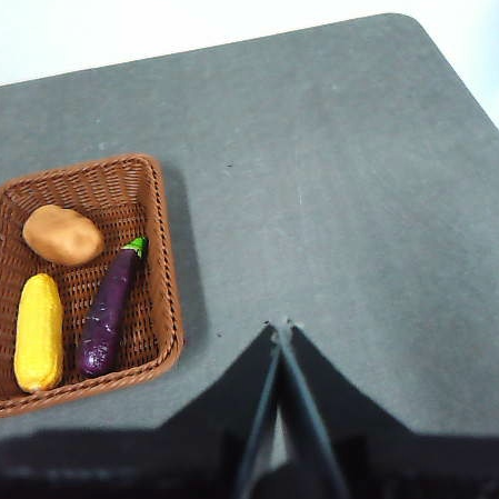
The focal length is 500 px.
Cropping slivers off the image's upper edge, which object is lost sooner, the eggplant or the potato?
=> the potato
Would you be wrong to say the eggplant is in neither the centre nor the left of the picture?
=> yes
